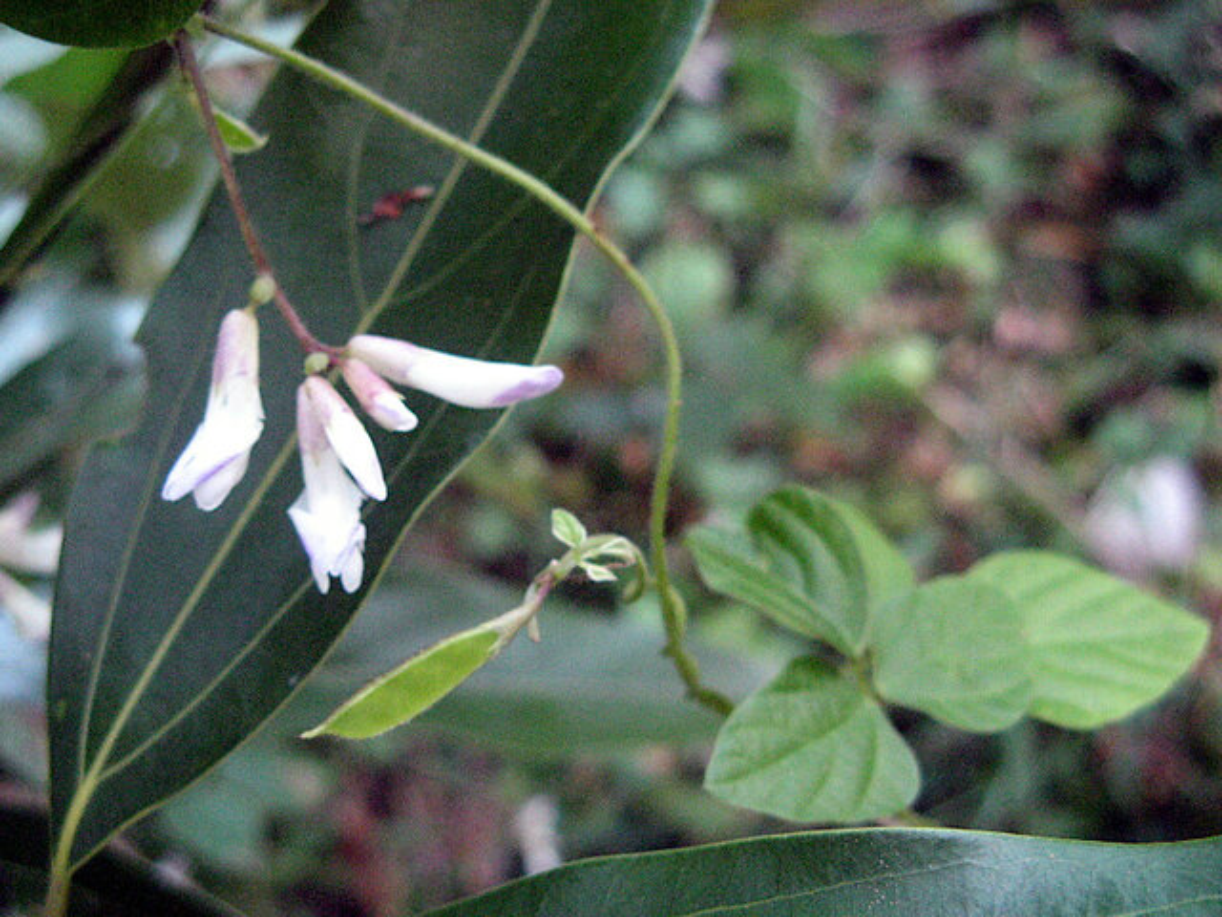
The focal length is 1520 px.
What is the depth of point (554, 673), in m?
0.199
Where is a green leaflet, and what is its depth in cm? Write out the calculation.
Pixel: (1093, 637)
Opposite edges: (978, 564), (1169, 686)
Size in pixels = √((1169 − 978)² + (686 − 564)²) = 227 px
Actual size ≈ 2.0 cm
Depth = focal length × actual size ÷ size in pixels = 1520 × 2.0 ÷ 227 = 13.4 cm
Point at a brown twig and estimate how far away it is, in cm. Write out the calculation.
Pixel: (241, 201)
Opposite edges: (176, 37), (306, 350)
Size in pixels = √((306 − 176)² + (350 − 37)²) = 339 px
Actual size ≈ 2.8 cm
Depth = focal length × actual size ÷ size in pixels = 1520 × 2.8 ÷ 339 = 12.6 cm
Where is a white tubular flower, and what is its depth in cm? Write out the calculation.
Pixel: (453, 373)
Opposite edges: (348, 352), (554, 388)
Size in pixels = √((554 − 348)² + (388 − 352)²) = 209 px
Actual size ≈ 1.7 cm
Depth = focal length × actual size ÷ size in pixels = 1520 × 1.7 ÷ 209 = 12.4 cm
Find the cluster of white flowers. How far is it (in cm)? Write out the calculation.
Pixel: (333, 432)
Opposite edges: (165, 486), (554, 367)
Size in pixels = √((554 − 165)² + (486 − 367)²) = 407 px
Actual size ≈ 3.2 cm
Depth = focal length × actual size ÷ size in pixels = 1520 × 3.2 ÷ 407 = 12.0 cm
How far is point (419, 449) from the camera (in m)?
0.134
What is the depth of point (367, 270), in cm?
13.9
